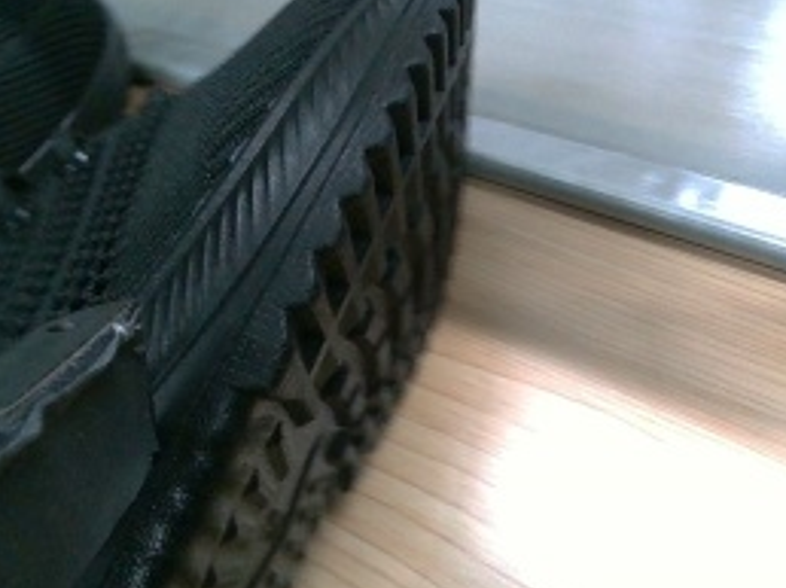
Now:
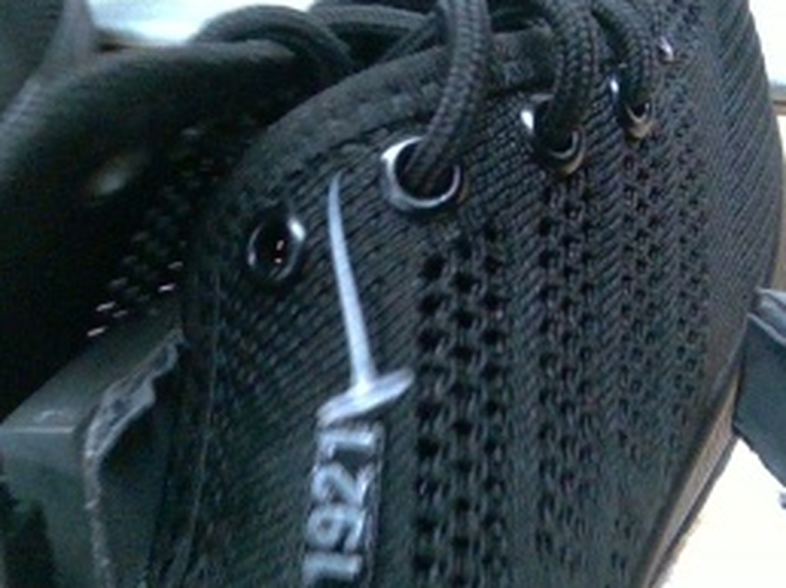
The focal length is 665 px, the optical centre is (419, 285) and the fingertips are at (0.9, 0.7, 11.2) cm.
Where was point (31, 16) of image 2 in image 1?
[75, 51]
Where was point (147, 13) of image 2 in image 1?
[180, 51]
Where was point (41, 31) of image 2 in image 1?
[82, 66]
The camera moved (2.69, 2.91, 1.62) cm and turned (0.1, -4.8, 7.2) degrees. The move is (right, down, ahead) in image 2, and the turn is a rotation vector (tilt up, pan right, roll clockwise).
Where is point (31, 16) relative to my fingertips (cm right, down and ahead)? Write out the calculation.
Same point in image 1: (75, 51)
Lens distortion: small
Without the rotation = (75, 51) rotated by (-0.1, 4.8, -7.2) degrees = (118, 101)
Disparity in x = 118 - 31 = 87 px
Pixels from centre = 118 - 419 = -301 px
Depth = (focal length * move right - pixels from centre * move ahead) / disparity = (665 * 2.69 - (-301) * 1.62) / 87 = (1788.85 - (-487.62)) / 87 = 2276.47 / 87 = 26.2 cm
Right of the camera: about -15.4 cm
Down from the camera: about -10.7 cm
From the fingertips = (right, down, depth) - fingertips = (-15.4, -10.7, 26.2) - (0.9, 0.7, 11.2) = (-16.3, -11.4, 15.0) cm
Between the fingers? no
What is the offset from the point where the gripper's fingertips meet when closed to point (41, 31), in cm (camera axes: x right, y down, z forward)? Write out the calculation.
Same point in image 1: (82, 66)
Lens distortion: small
Without the rotation = (82, 66) rotated by (-0.1, 4.8, -7.2) degrees = (126, 115)
Disparity in x = 126 - 41 = 85 px
Pixels from centre = 126 - 419 = -293 px
Depth = (focal length * move right - pixels from centre * move ahead) / disparity = (665 * 2.69 - (-293) * 1.62) / 85 = (1788.85 - (-474.66)) / 85 = 2263.51 / 85 = 26.6 cm
Right of the camera: about -15.3 cm
Down from the camera: about -10.3 cm
From the fingertips = (right, down, depth) - fingertips = (-15.3, -10.3, 26.6) - (0.9, 0.7, 11.2) = (-16.2, -11.0, 15.4) cm
Between the fingers? no
